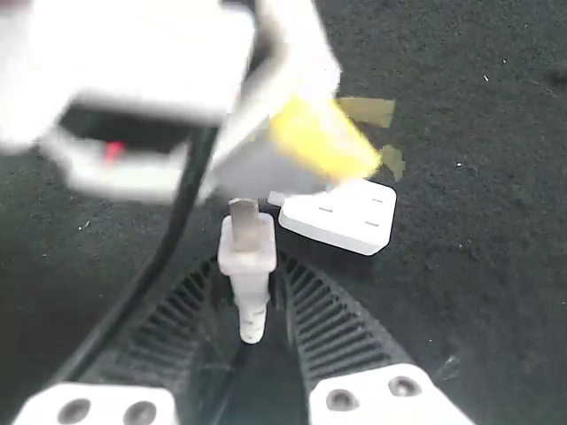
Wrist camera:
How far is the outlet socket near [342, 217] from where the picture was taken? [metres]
0.173 metres
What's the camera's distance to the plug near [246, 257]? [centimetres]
11.6 centimetres
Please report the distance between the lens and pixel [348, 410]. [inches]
2.9 inches
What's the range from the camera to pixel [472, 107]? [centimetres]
22.9 centimetres
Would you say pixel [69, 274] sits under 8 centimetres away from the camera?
nope
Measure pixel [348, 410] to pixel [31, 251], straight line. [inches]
5.9 inches
